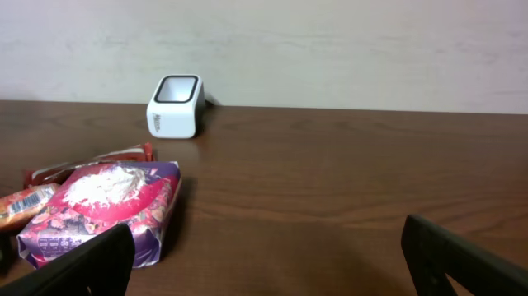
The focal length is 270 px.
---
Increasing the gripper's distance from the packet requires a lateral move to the right.
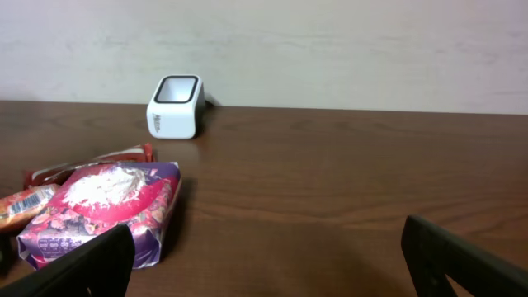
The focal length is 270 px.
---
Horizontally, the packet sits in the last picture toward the left.
